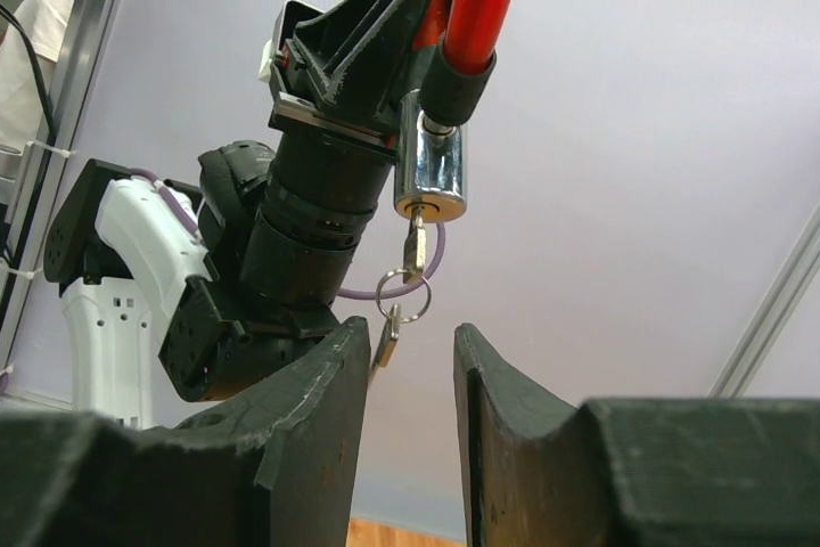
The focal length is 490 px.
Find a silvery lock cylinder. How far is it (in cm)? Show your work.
Position in the image: (429, 168)
Edge pixels: (399, 156), (462, 156)
Apparent size = 462 - 399 = 63 px
Physical size ≈ 2.0 cm
Depth = focal length · physical size / apparent size = 490 · 2.0 / 63 = 15.6 cm
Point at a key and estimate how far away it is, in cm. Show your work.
Position in the image: (412, 262)
Edge pixels: (413, 281), (416, 208)
Apparent size = √((416 - 413)² + (281 - 208)²) = 73 px
Physical size ≈ 2.4 cm
Depth = focal length · physical size / apparent size = 490 · 2.4 / 73 = 16.1 cm
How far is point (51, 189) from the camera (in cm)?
56.2
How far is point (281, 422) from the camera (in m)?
0.072
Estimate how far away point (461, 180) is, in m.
0.157
